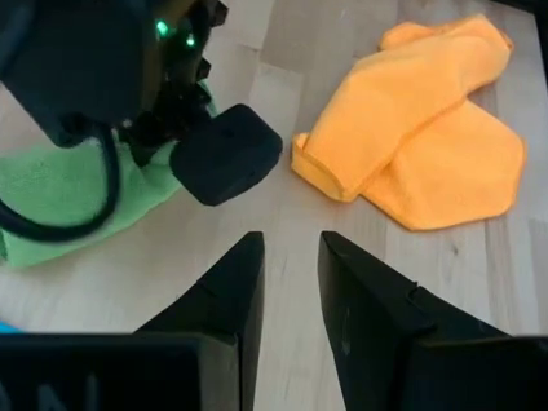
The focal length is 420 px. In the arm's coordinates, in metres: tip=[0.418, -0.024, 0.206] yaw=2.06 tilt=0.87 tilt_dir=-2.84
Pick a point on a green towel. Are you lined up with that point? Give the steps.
Green towel: at (48, 180)
Where the gripper would land, going straight down: (205, 351)
Error right in the picture ≈ -0.126 m
Error up in the picture ≈ 0.118 m
Picture right, in the arm's axes = (cos(yaw), sin(yaw)) = (cos(2.06), sin(2.06)) = (-0.470, 0.883)
Picture up, in the arm's axes = (-sin(yaw), cos(yaw)) = (-0.883, -0.470)
Move = error right * picture right + error up * picture up = -0.126 * (-0.470, 0.883) + 0.118 * (-0.883, -0.470) = (-0.045, -0.167) m
Goal = tip + move = (0.418, -0.024) + (-0.045, -0.167) = (0.373, -0.191) m
Distance to move = sqrt((-0.045)^2 + (-0.167)^2) = 0.173 m
Lined up (within 0.02 m)? 0.173 >= 0.02, so no
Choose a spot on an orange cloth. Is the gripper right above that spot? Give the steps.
Orange cloth: at (405, 146)
Where the gripper would land, going straight down: (205, 351)
Error right in the picture ≈ 0.164 m
Error up in the picture ≈ 0.167 m
Picture right, in the arm's axes = (cos(yaw), sin(yaw)) = (cos(2.06), sin(2.06)) = (-0.470, 0.883)
Picture up, in the arm's axes = (-sin(yaw), cos(yaw)) = (-0.883, -0.470)
Move = error right * picture right + error up * picture up = 0.164 * (-0.470, 0.883) + 0.167 * (-0.883, -0.470) = (-0.225, 0.066) m
Goal = tip + move = (0.418, -0.024) + (-0.225, 0.066) = (0.193, 0.042) m
Distance to move = sqrt((-0.225)^2 + 0.066^2) = 0.234 m
Lined up (within 0.02 m)? 0.234 >= 0.02, so no
